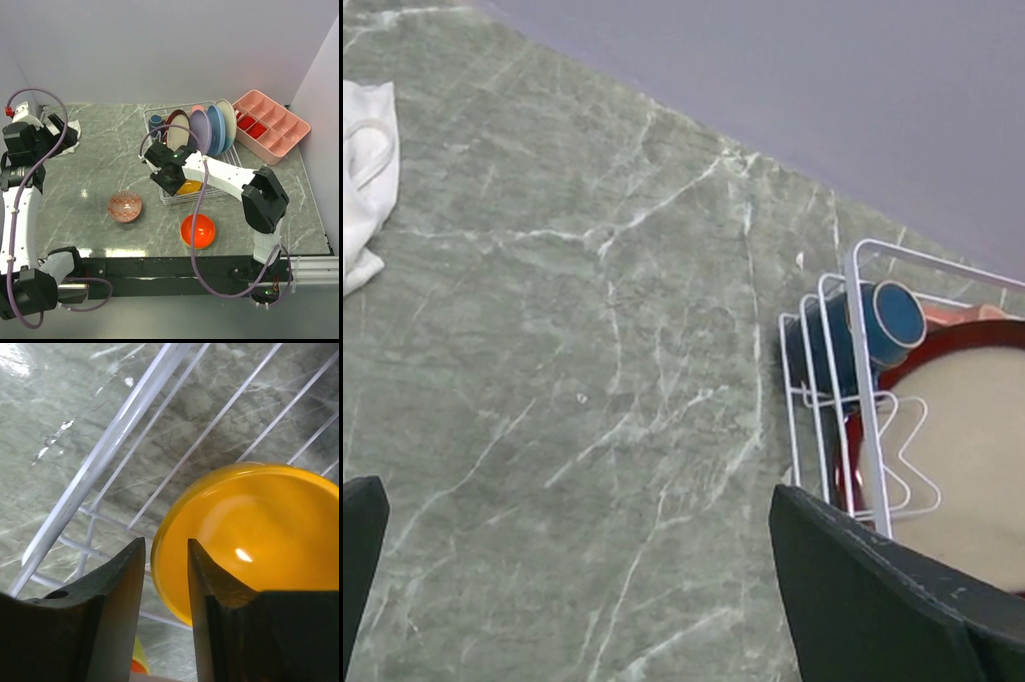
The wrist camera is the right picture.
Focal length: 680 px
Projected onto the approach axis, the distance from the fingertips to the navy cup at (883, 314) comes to 10.4 inches.
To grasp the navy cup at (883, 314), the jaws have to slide right.
